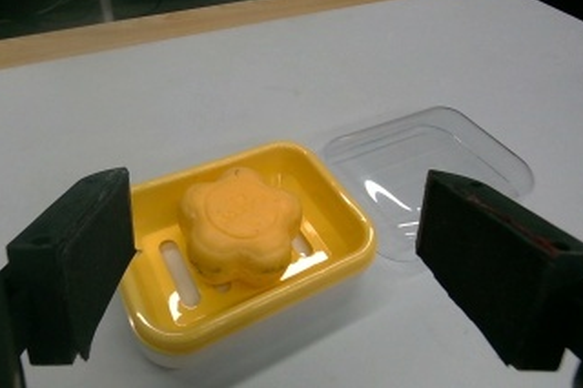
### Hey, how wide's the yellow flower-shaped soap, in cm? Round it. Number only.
6

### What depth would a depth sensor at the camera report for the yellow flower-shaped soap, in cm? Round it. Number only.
19

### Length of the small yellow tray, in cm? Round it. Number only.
13

